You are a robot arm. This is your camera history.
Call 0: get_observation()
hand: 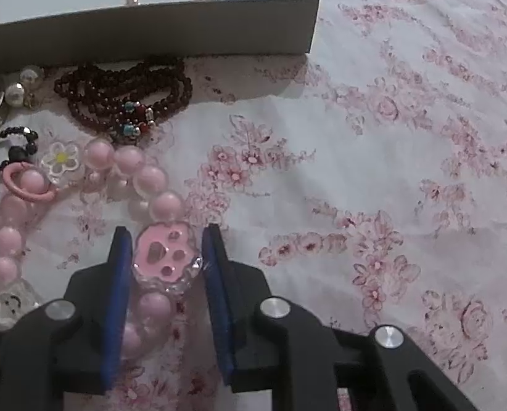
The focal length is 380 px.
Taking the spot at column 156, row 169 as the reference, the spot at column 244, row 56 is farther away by 46 mm.
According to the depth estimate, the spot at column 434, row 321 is 125 mm from the camera.
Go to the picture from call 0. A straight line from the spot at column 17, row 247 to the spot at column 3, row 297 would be 22 mm long.
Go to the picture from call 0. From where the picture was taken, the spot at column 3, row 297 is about 109 mm away.
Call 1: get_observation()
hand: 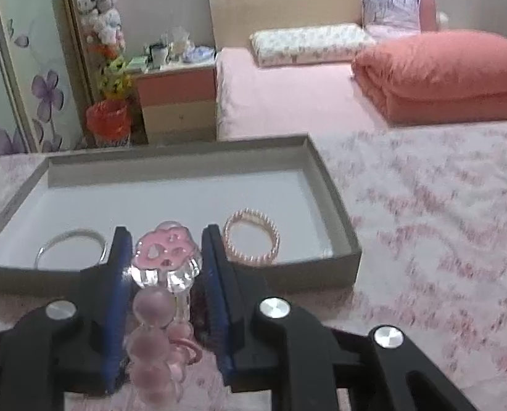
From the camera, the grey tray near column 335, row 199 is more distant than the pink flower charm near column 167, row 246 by 210 mm.
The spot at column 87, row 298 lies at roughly 82 mm from the camera.
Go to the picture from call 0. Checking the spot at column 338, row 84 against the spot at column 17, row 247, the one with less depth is the spot at column 17, row 247.
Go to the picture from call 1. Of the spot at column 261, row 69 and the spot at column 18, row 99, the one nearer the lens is the spot at column 18, row 99.
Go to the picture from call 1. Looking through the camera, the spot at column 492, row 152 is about 438 mm away.
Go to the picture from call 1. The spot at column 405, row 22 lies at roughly 1970 mm from the camera.
